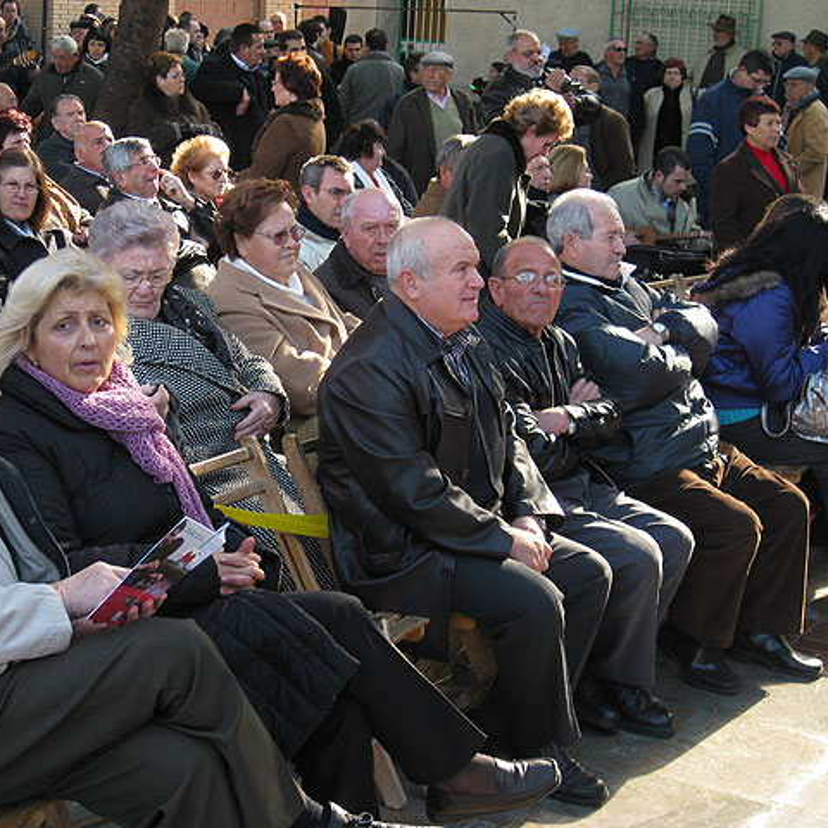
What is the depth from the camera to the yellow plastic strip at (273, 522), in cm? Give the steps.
Opposite edges: (225, 517), (328, 526)
Actual size parallel to the image plane ≈ 31.1 cm
Size in pixels = sqrt((328 - 225)^2 + (526 - 517)^2) = 103 px
Focal length ≈ 1370 px
Depth = focal length * actual size / size in pixels = 1370 * 31.1 / 103 = 413.7 cm
